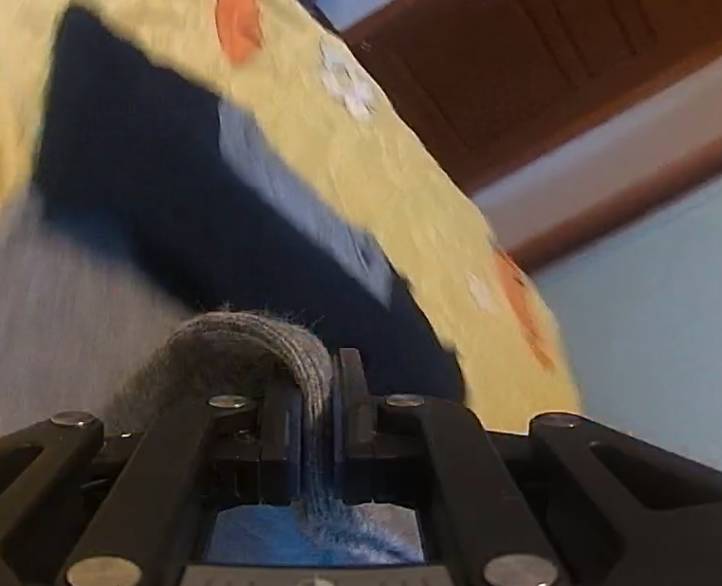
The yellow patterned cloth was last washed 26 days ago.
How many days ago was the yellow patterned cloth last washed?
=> It was last washed 26 days ago.
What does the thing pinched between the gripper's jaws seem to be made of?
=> It seems to be made of a soft, slightly fuzzy knitted fabric.
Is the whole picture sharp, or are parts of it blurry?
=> Parts of it are blurry, especially the cloth and background beyond the gripper.
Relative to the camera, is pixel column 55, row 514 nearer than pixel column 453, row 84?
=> yes
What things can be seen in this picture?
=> There is a black gripper holding grey fabric, a dark navy cloth, a yellow patterned cloth, brown panelling and a pale blue wall.
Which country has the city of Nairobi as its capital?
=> Kenya
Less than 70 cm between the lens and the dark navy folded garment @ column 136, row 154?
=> yes
